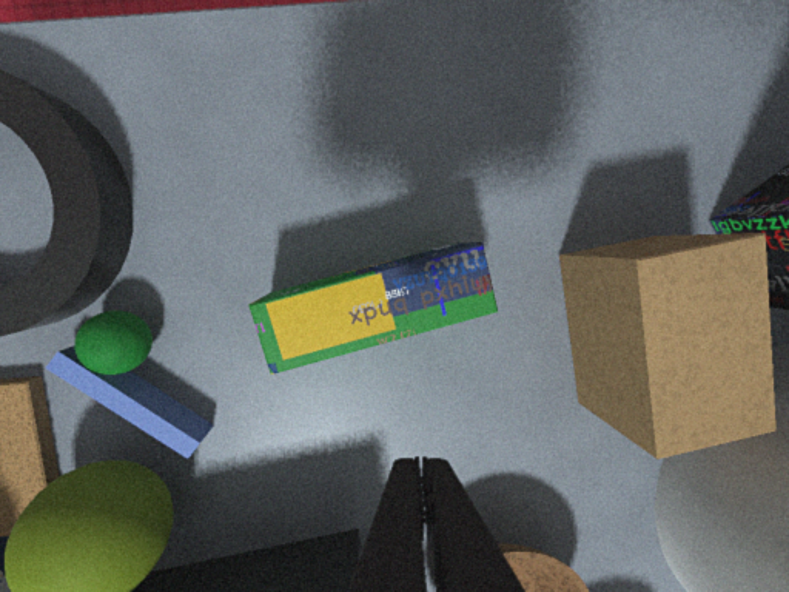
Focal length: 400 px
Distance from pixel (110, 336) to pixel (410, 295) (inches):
5.0
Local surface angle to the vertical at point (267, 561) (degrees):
0
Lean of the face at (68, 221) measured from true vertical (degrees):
90
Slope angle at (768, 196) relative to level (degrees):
90
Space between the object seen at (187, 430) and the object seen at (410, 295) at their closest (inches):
2.2
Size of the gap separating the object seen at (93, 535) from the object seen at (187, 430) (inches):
0.6
